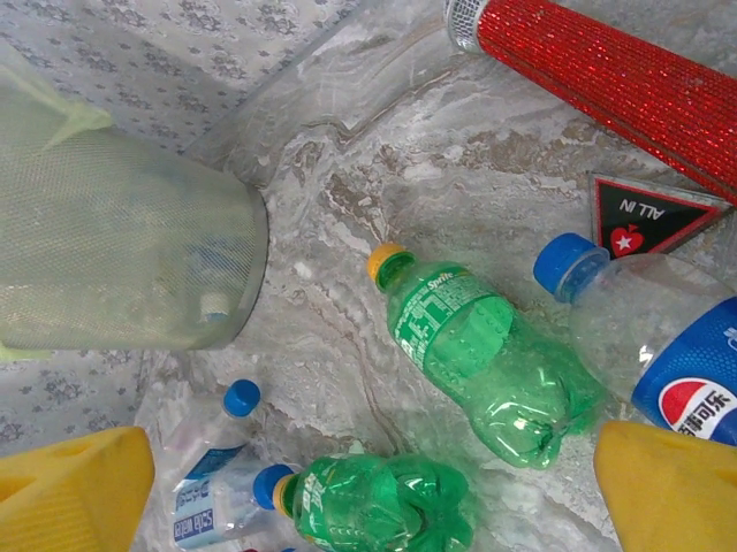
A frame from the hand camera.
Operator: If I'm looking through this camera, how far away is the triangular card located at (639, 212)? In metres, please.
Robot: about 0.219 metres
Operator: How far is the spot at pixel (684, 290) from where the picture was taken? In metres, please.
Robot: about 0.163 metres
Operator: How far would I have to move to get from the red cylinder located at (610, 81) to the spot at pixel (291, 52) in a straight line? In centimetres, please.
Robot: about 44.7 centimetres
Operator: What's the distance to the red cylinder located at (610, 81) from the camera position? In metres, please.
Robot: about 0.210 metres
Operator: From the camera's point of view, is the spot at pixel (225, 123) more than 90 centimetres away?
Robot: no
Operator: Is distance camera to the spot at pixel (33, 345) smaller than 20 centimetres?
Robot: no
